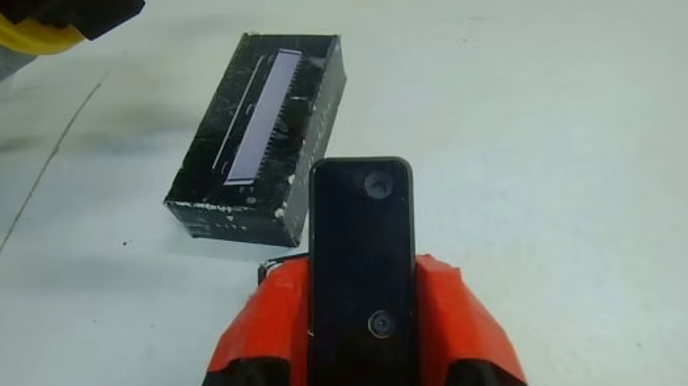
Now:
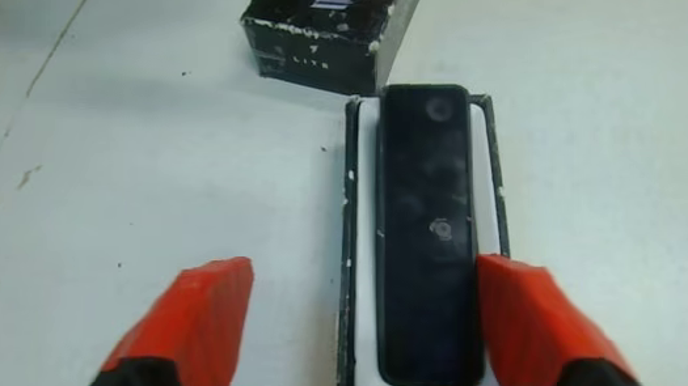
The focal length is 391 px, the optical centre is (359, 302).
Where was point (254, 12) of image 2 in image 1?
[175, 195]
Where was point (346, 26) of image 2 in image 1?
[254, 199]
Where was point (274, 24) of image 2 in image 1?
[192, 204]
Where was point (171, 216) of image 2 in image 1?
[115, 382]
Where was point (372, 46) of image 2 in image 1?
[278, 213]
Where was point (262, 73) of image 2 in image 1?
[194, 235]
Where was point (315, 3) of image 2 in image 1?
[226, 181]
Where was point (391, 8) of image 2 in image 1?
[291, 177]
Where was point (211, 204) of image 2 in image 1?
[152, 365]
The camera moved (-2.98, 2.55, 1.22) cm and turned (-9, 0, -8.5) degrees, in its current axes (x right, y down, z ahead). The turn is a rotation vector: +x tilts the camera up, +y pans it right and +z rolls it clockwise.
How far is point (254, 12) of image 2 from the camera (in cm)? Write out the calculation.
In image 1: (175, 195)
Lens distortion: small
Corrected for the turn = (175, 195) rotated by (9, 0, 8.5) degrees = (187, 97)
Disparity in y = 97 - 12 = 85 px
Pixels from centre = 97 - 302 = -205 px
Depth = (focal length * move down - pixels from centre * move ahead) / disparity = (391 * 2.55 - (-205) * 1.22) / 85 = (997.05 - (-250.1)) / 85 = 1247.15 / 85 = 14.7 cm
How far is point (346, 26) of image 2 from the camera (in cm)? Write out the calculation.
In image 1: (254, 199)
Lens distortion: small
Corrected for the turn = (254, 199) rotated by (9, 0, 8.5) degrees = (270, 114)
Disparity in y = 114 - 26 = 88 px
Pixels from centre = 114 - 302 = -188 px
Depth = (focal length * move down - pixels from centre * move ahead) / disparity = (391 * 2.55 - (-188) * 1.22) / 88 = (997.05 - (-229.36)) / 88 = 1226.41 / 88 = 13.9 cm
